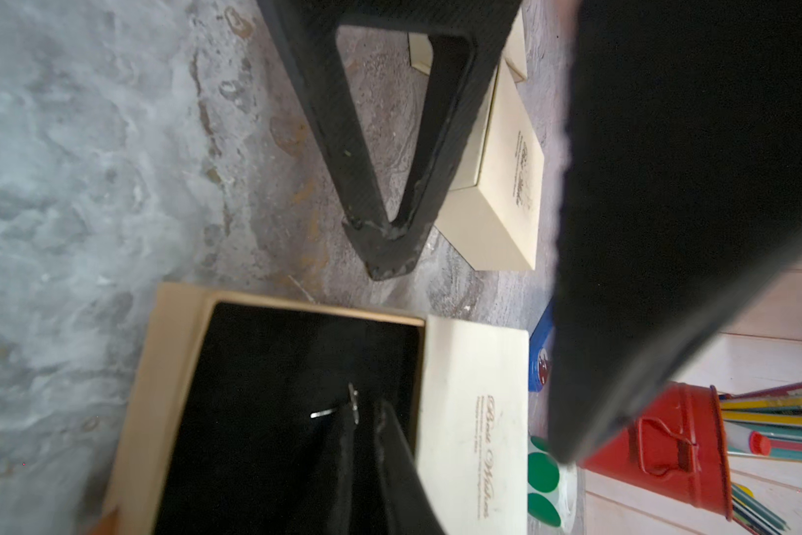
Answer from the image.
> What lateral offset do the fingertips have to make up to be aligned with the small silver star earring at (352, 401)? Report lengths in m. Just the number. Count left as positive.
0.005
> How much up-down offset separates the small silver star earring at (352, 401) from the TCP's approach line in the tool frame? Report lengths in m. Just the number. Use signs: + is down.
-0.008
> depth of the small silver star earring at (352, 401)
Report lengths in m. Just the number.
0.092
